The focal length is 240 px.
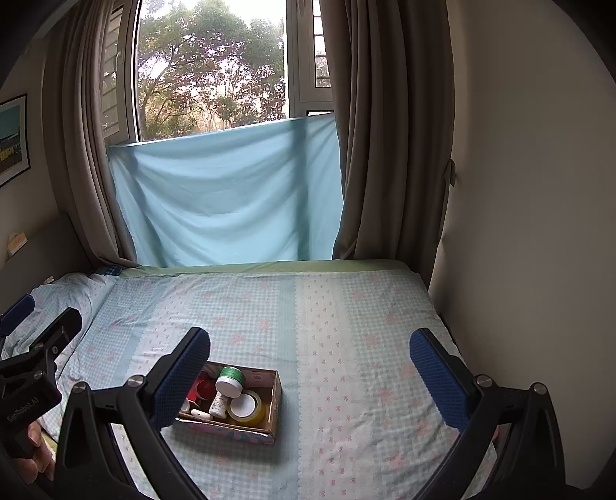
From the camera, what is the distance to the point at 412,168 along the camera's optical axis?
85.8 cm

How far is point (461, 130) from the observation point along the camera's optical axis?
694mm

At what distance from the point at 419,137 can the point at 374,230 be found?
45.5 centimetres

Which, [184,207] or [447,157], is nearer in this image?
[447,157]

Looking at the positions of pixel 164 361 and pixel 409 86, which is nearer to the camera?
pixel 164 361

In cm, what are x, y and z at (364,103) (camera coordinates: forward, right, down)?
(68.2, 20.1, -57.1)

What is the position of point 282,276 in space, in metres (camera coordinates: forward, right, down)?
(0.997, -0.107, 0.057)

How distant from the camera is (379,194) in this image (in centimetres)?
89.4

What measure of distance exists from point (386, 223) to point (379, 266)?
198 millimetres

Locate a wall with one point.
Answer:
(531, 192)

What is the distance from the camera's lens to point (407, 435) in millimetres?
442

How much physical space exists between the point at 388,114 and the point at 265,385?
99.5cm

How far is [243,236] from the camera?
122.8 centimetres

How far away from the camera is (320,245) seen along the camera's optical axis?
130.0 cm

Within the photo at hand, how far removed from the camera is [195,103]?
87.4 cm

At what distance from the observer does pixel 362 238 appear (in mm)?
1027

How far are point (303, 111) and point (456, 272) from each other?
3.242 feet

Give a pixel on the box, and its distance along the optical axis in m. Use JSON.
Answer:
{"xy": [275, 400], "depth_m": 0.492}

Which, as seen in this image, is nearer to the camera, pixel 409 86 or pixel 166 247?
pixel 409 86
